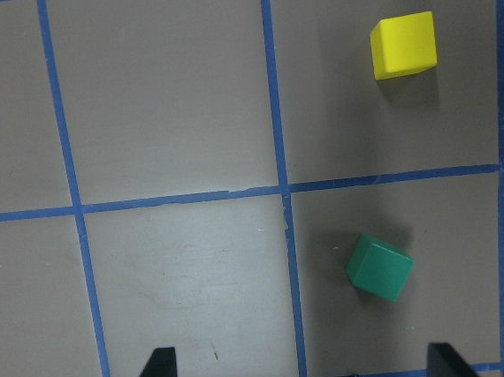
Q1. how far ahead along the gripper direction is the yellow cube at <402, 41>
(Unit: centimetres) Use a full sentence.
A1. To be level with the yellow cube at <402, 41>, the gripper must still advance 25.1 cm.

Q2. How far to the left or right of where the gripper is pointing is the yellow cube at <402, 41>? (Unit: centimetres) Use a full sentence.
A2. The lateral move that lines the hand up with the yellow cube at <402, 41> is 11.4 cm to the right.

